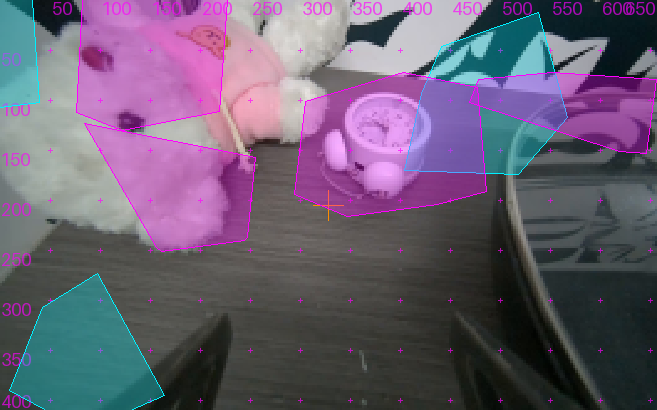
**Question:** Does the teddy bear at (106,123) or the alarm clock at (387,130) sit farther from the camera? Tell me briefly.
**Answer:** The alarm clock, I'd say.

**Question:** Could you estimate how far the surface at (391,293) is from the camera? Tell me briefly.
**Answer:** Roughly 6.5 in.

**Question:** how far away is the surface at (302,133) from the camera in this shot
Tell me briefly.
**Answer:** 8.2 in from the camera.

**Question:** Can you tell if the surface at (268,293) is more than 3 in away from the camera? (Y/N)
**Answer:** Y

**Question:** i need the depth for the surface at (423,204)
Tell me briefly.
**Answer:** Roughly 8.5 in.

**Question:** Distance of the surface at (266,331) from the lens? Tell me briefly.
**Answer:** 5.7 in, roughly.

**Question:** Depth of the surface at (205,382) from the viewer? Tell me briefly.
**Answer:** 3.2 in from the camera.

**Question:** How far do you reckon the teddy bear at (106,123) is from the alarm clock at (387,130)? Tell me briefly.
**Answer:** Estimated: 7.7 in.

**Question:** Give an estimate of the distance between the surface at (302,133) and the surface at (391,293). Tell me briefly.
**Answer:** approx 5.7 in

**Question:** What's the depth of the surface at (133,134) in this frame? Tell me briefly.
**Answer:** About 5.4 in.

